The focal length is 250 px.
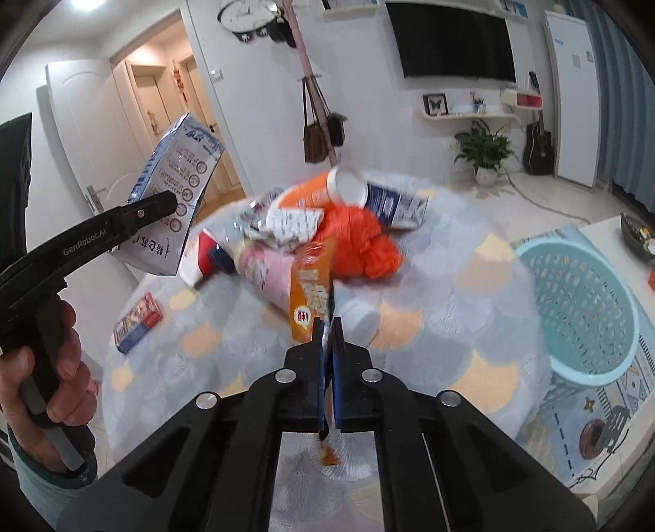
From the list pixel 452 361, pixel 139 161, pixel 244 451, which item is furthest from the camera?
pixel 139 161

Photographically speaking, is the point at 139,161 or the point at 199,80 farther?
the point at 199,80

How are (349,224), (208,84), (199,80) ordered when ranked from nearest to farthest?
(349,224)
(208,84)
(199,80)

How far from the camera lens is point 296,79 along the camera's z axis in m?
1.33

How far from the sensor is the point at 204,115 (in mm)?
2538

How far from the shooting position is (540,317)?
0.16 m

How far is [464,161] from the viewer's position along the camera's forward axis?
1.75 metres

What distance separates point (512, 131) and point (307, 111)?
1.78 meters

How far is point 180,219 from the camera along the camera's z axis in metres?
0.17

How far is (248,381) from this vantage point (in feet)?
0.64

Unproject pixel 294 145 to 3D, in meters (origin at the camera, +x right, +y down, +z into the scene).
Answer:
(-0.233, -0.856, 1.647)

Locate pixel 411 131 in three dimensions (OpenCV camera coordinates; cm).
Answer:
(62.1, -99.3, 160.7)

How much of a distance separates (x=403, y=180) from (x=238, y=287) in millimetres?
298

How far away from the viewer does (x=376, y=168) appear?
1.79 m

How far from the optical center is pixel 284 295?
20.7 cm

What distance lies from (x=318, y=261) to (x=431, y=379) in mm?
121

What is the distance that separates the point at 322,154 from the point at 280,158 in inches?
16.90

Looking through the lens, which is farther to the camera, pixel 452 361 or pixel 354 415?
pixel 452 361

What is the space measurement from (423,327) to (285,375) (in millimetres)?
145

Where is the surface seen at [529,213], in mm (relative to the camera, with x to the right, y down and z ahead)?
(1419, -367, 1326)

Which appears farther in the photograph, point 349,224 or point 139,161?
point 139,161

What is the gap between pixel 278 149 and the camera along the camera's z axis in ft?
5.44

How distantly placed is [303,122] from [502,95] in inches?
66.21
